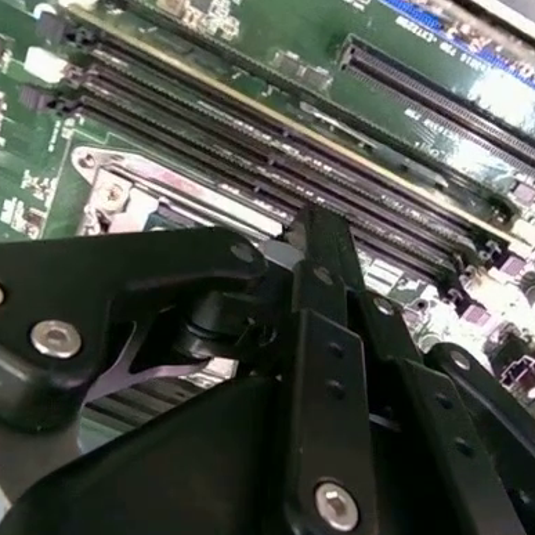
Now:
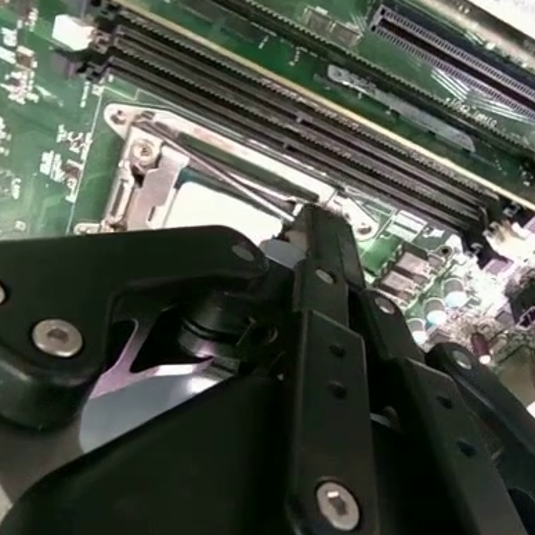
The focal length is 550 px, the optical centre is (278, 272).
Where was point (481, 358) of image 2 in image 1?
hidden
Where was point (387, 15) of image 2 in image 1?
[357, 54]
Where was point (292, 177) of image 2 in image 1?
[262, 224]
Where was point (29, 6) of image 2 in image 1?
[4, 47]
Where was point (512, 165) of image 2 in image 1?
[484, 204]
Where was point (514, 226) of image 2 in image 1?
[491, 270]
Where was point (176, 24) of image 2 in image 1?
[152, 47]
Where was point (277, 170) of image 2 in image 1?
[247, 217]
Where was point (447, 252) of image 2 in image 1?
[423, 306]
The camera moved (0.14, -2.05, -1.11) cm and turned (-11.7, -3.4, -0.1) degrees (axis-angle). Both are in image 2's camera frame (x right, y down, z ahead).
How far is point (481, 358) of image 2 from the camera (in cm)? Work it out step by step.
Match in image 1: hidden, so can't triangulate
Depth by eye: about 22.6 cm
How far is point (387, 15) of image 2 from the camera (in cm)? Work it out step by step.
Match in image 1: (357, 54)
Lens distortion: small
Without the rotation = (357, 54) rotated by (11.7, 3.4, 0.1) degrees = (402, -93)
Shift in y = -93 - 15 = -108 px
Pixels from centre = -93 - 272 = -365 px
Depth = (focal length * move down - pixels from centre * move ahead) / shift = (550 * (-2.05) - (-365) * (-1.11)) / (-108) = (-1127.5 - 405.15) / (-108) = -1532.65 / (-108) = 14.2 cm
